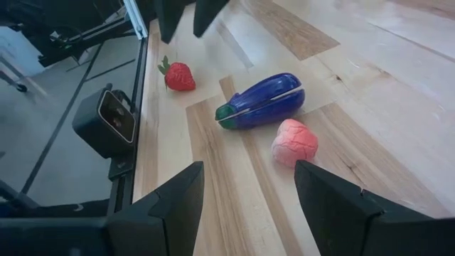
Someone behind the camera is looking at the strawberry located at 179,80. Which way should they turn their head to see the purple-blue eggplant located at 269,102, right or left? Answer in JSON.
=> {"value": "right"}
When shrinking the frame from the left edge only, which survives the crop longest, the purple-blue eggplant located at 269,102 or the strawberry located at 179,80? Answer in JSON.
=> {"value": "the purple-blue eggplant"}
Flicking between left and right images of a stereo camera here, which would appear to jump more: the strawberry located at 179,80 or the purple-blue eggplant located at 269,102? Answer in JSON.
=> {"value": "the purple-blue eggplant"}
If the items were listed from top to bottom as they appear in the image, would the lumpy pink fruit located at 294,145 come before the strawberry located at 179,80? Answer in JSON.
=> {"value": "no"}
